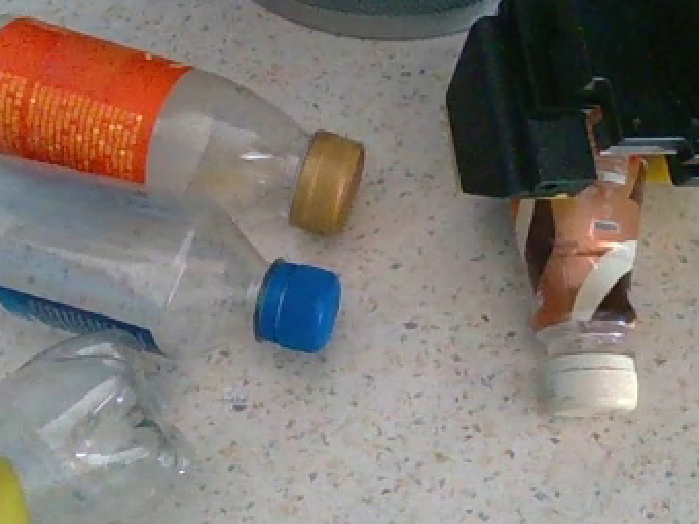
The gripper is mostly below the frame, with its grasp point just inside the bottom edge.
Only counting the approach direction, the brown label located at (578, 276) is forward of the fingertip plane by 0.17 m.
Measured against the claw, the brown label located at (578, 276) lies right.
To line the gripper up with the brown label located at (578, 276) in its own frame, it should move 0.06 m to the right and 0.07 m down.
